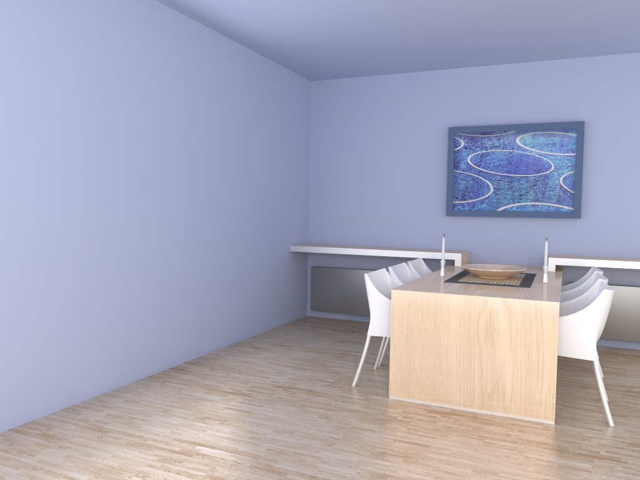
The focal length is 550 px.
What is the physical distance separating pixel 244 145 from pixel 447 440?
3.18m

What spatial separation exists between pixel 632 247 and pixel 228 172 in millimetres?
3728

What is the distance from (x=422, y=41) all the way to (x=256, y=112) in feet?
5.37

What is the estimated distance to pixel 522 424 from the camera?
323 centimetres

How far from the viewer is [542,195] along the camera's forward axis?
209 inches

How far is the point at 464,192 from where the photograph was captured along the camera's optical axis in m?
5.61

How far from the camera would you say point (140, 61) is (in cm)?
383

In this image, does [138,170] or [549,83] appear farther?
[549,83]

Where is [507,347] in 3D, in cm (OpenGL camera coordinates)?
(112, -65, -332)

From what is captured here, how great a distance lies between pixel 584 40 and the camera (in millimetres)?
4693

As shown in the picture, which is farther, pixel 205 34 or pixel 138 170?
pixel 205 34

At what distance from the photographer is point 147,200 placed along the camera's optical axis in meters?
3.95

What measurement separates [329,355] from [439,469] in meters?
2.11

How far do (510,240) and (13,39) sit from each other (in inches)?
177

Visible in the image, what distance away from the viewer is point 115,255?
368 centimetres

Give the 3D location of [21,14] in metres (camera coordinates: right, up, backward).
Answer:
(-1.61, 1.22, -2.99)

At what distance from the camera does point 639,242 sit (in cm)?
505

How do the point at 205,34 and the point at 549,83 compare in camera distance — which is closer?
the point at 205,34

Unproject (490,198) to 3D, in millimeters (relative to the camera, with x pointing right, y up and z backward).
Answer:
(1691, 413, -5504)

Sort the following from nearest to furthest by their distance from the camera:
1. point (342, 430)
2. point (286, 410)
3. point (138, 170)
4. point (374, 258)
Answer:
point (342, 430) < point (286, 410) < point (138, 170) < point (374, 258)

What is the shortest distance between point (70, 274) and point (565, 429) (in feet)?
9.98

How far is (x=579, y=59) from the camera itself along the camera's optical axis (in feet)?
17.0

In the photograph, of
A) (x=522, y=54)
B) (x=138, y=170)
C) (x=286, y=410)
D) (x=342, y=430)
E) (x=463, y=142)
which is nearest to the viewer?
(x=342, y=430)
